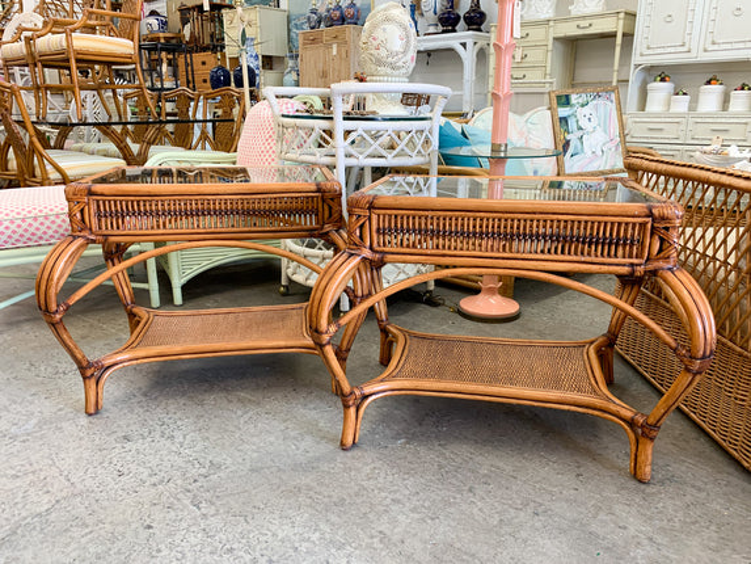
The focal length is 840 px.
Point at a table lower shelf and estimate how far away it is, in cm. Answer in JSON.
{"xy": [502, 381], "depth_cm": 158.3}
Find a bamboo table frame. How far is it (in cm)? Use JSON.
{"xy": [514, 251], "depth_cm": 145.3}
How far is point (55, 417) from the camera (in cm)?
168.6
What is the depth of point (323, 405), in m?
1.734
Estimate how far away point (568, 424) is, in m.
1.676
